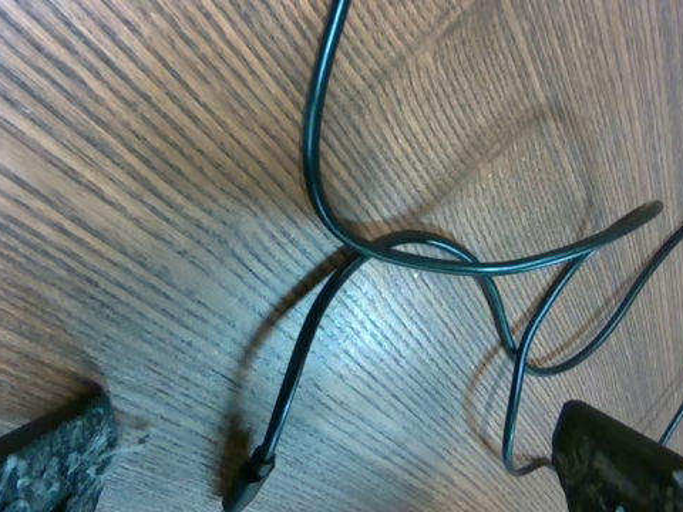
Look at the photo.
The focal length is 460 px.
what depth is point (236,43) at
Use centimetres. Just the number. 8
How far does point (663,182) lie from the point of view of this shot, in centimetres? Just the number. 17
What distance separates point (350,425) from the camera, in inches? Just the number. 6
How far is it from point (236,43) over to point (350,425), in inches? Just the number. 4
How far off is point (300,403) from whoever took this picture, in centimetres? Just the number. 13
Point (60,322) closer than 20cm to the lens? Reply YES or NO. YES
